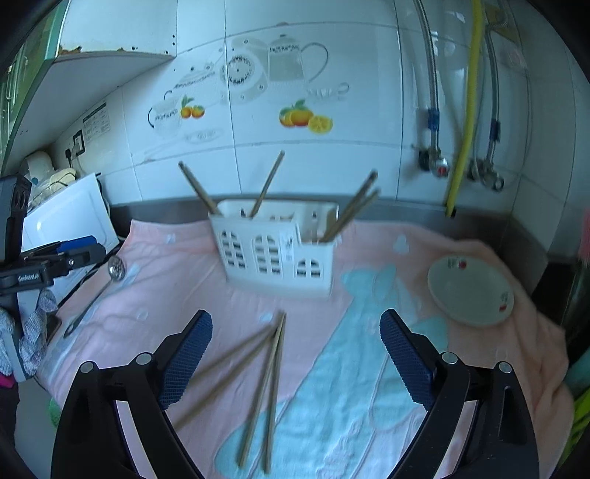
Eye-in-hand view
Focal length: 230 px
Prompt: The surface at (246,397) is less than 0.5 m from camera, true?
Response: yes

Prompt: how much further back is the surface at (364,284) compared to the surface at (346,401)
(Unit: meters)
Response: The camera's distance to the surface at (364,284) is greater than its distance to the surface at (346,401) by 0.170 m.

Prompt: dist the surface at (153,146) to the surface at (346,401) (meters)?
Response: The distance from the surface at (153,146) to the surface at (346,401) is 0.643 m.

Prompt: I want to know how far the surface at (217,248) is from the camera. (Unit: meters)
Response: In camera coordinates, the surface at (217,248) has a depth of 0.500 m.

